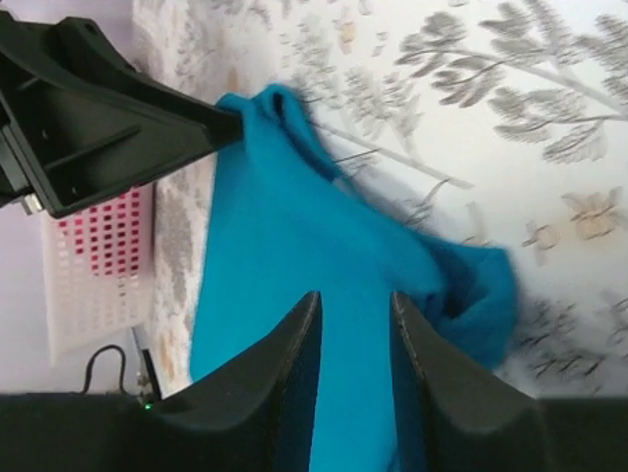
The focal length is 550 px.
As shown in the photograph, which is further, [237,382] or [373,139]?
[373,139]

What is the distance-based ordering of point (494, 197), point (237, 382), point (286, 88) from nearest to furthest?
point (237, 382)
point (494, 197)
point (286, 88)

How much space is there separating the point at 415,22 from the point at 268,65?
0.131m

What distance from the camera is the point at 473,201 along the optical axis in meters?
0.155

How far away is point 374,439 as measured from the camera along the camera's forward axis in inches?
7.00

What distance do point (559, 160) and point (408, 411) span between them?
73 millimetres

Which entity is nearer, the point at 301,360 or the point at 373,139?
the point at 301,360

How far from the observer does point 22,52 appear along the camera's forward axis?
25.9 centimetres

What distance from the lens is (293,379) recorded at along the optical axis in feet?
0.297

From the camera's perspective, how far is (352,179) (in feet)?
0.713

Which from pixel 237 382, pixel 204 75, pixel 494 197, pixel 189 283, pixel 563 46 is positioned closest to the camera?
pixel 237 382

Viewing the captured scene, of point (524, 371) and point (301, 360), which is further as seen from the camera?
point (524, 371)

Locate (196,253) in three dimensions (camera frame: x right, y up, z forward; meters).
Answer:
(-0.094, -0.014, 0.447)

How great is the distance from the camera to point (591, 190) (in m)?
0.119

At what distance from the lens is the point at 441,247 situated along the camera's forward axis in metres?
0.162

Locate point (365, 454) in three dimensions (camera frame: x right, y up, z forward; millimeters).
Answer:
(17, -73, 181)

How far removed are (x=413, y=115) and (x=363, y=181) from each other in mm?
39

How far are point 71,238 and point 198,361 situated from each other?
0.286 metres

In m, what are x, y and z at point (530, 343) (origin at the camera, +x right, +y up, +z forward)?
(0.057, -0.028, 0.139)

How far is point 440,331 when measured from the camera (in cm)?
14.3

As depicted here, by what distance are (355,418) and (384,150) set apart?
0.095 m

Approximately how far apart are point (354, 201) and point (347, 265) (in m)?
0.023

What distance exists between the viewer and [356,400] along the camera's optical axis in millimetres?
189
